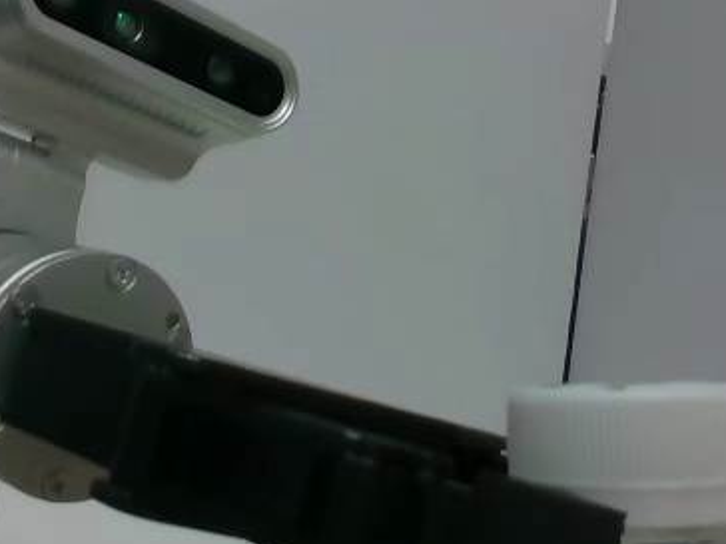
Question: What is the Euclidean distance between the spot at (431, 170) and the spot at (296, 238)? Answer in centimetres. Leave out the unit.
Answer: 10.3

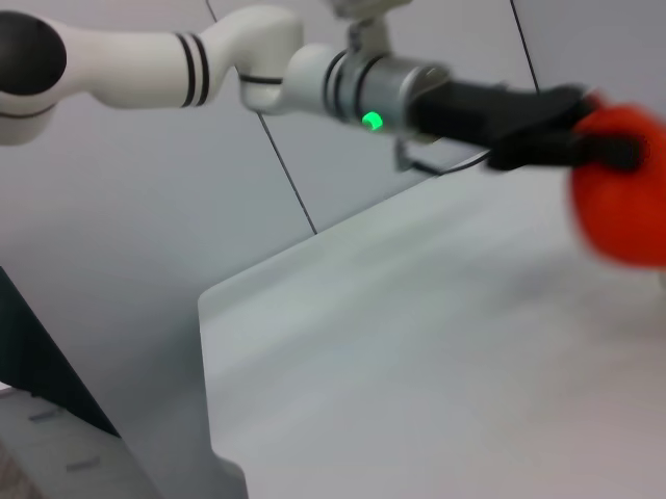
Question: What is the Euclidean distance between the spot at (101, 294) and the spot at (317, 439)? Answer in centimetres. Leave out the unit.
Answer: 49.5

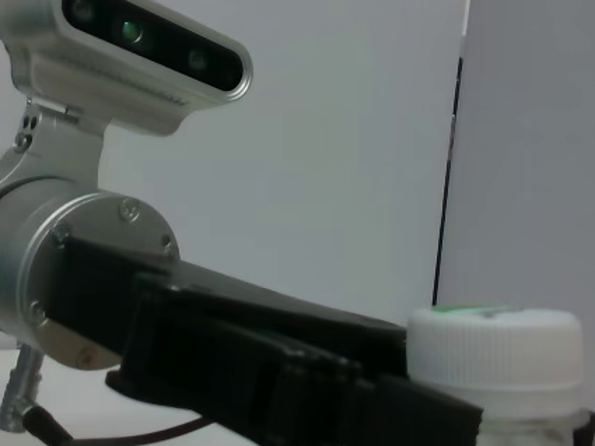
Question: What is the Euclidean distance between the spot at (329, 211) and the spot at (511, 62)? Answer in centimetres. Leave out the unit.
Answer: 21.6

